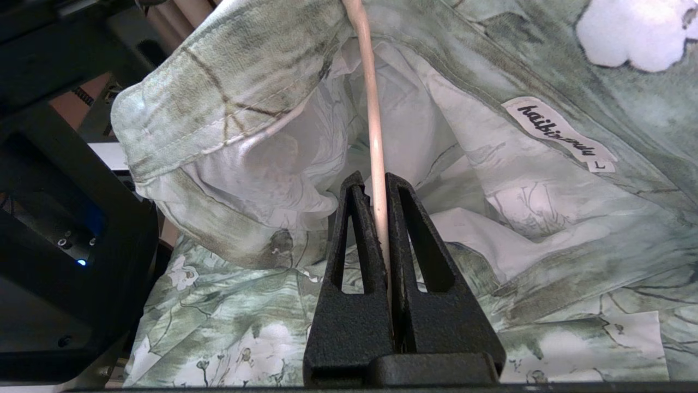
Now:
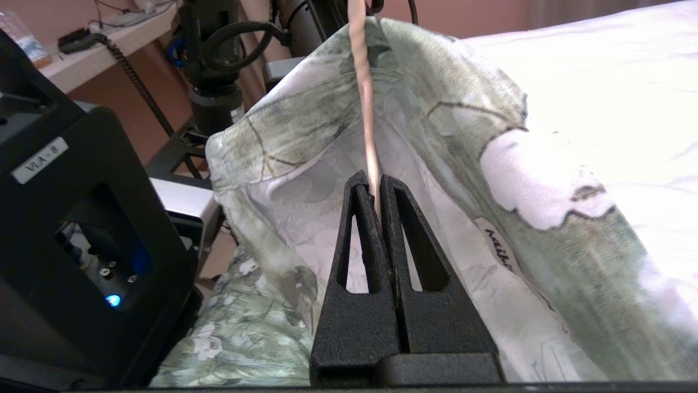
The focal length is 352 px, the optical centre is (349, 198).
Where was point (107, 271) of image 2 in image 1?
[63, 241]
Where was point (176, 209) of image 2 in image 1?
[122, 167]
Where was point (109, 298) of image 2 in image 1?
[79, 261]
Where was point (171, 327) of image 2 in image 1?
[147, 277]
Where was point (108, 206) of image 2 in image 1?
[36, 162]
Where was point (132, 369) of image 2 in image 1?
[118, 318]
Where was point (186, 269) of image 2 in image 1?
[146, 221]
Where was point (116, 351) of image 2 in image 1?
[96, 303]
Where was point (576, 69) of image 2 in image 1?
out of view
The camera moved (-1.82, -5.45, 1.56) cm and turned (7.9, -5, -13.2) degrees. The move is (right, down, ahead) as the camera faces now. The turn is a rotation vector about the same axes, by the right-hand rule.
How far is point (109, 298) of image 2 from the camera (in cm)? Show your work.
Match in image 1: (79, 261)
Lens distortion: small
Corrected for the turn = (79, 261) rotated by (-7.9, 5, 13.2) degrees = (107, 248)
Disparity in y = 248 - 298 = -50 px
Pixels from centre = 248 - 198 = 50 px
Depth = (focal length * move down - pixels from centre * move ahead) / disparity = (352 * (-5.45) - 50 * 1.56) / (-50) = (-1918.4 - 78) / (-50) = -1996.4 / (-50) = 39.9 cm
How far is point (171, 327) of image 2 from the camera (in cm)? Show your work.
Match in image 1: (147, 277)
Lens distortion: small
Corrected for the turn = (147, 277) rotated by (-7.9, 5, 13.2) degrees = (163, 279)
Disparity in y = 279 - 327 = -48 px
Pixels from centre = 279 - 198 = 81 px
Depth = (focal length * move down - pixels from centre * move ahead) / disparity = (352 * (-5.45) - 81 * 1.56) / (-48) = (-1918.4 - 126.36) / (-48) = -2044.76 / (-48) = 42.6 cm
